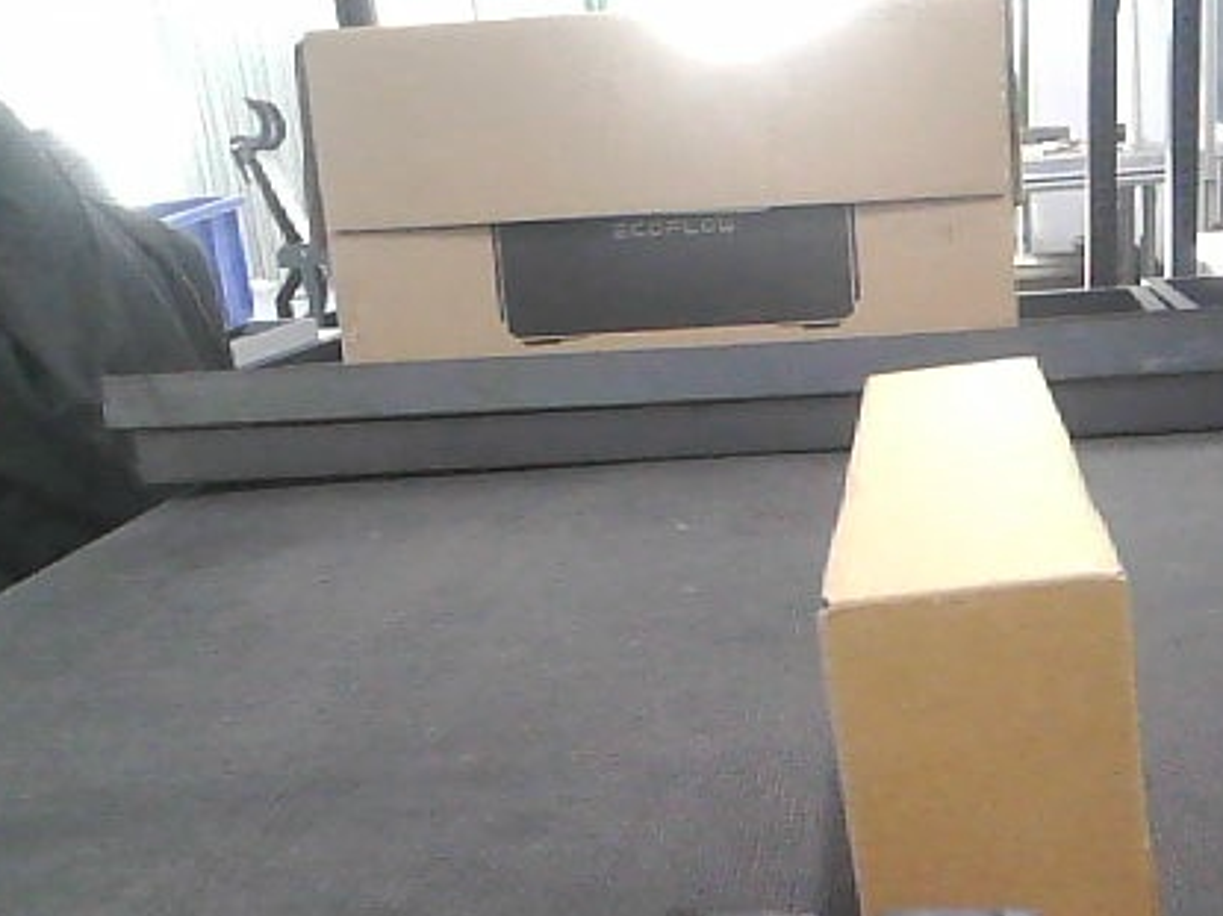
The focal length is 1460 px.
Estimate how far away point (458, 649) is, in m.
0.679
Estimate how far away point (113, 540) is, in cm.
94.5
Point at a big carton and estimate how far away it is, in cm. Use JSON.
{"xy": [655, 210], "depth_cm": 97.2}
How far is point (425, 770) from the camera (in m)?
0.557
